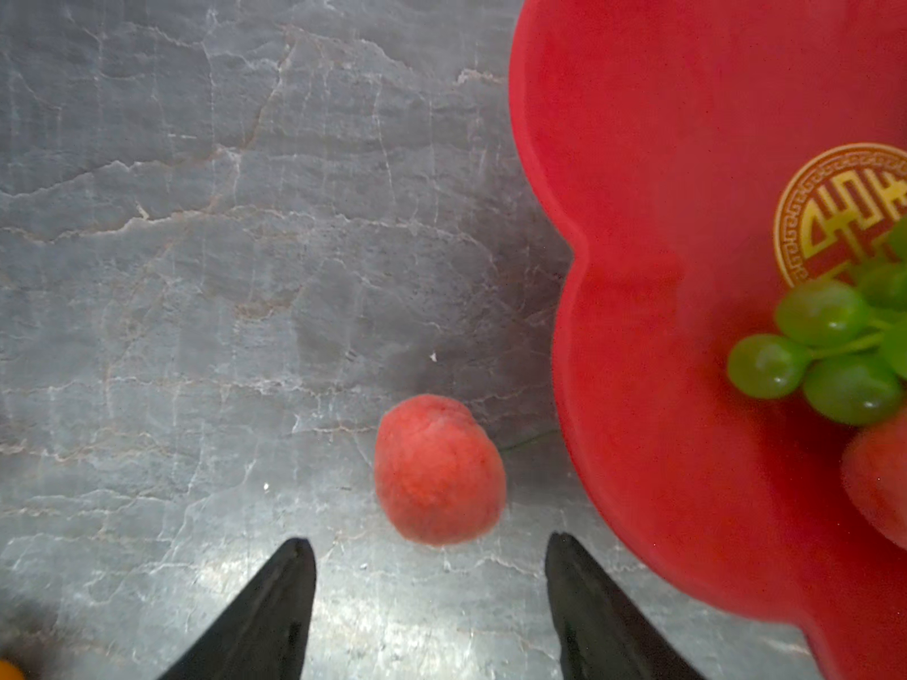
Prompt: Should the jaws be shifted right to match up with the gold emblem located at 839,205?
Response: yes

Prompt: How far ahead, along the approach direction, is the loose peach located at 438,468 from the gripper fingers?
Response: about 0.012 metres

Prompt: How far in front of the end effector tip, along its axis, is the gold emblem located at 839,205?
Response: about 0.072 metres

Prompt: How much should the hand move up or down, in its own frame, to line up with the gold emblem located at 839,205?
Response: 0.067 metres up

Prompt: Compute the x-y correction (end-effector frame, no approach) needed to point the gripper at the loose peach located at 438,468.
Response: 0.004 metres right / 0.015 metres up

